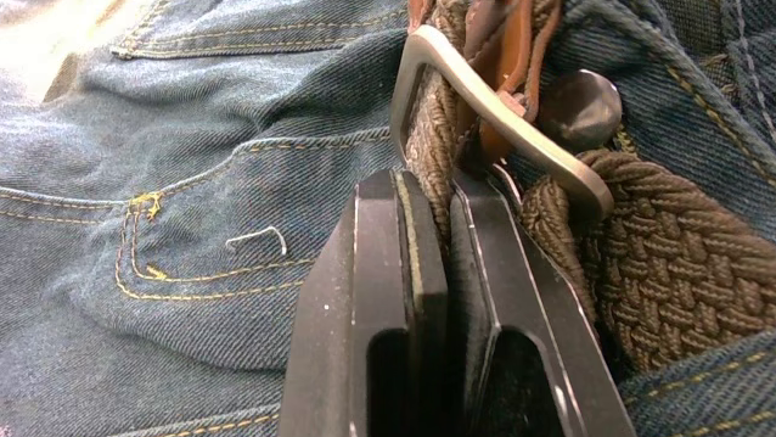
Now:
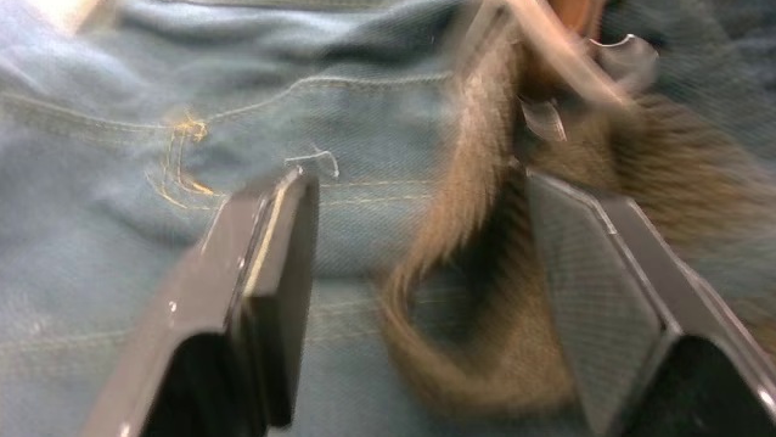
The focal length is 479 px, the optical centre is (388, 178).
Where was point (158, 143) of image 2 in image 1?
[115, 220]
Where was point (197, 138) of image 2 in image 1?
[151, 213]
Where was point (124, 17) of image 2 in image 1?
[86, 81]
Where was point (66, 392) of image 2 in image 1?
out of view
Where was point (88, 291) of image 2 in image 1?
[46, 394]
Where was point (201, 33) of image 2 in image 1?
[156, 93]
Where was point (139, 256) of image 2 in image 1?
[95, 351]
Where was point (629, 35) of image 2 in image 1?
moved
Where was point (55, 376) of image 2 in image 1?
out of view
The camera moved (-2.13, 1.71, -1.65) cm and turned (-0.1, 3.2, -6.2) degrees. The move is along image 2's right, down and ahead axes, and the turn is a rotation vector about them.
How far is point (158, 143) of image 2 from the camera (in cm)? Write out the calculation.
Match in image 1: (115, 220)
Lens distortion: small
Without the rotation = (115, 220) rotated by (0.1, -3.2, 6.2) degrees = (75, 188)
Parallax in x = 75 - 158 = -83 px
Pixels from centre = 75 - 388 = -313 px
Depth = (focal length · move right - pixels from centre · move ahead) / parallax = (479 · (-2.13) - (-313) · (-1.65)) / (-83) = (-1020.27 - 516.45) / (-83) = -1536.72 / (-83) = 18.5 cm
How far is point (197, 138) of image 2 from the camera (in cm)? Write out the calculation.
Match in image 1: (151, 213)
Lens distortion: small
Without the rotation = (151, 213) rotated by (0.1, -3.2, 6.2) degrees = (114, 185)
Parallax in x = 114 - 197 = -83 px
Pixels from centre = 114 - 388 = -274 px
Depth = (focal length · move right - pixels from centre · move ahead) / parallax = (479 · (-2.13) - (-274) · (-1.65)) / (-83) = (-1020.27 - 452.1) / (-83) = -1472.37 / (-83) = 17.7 cm
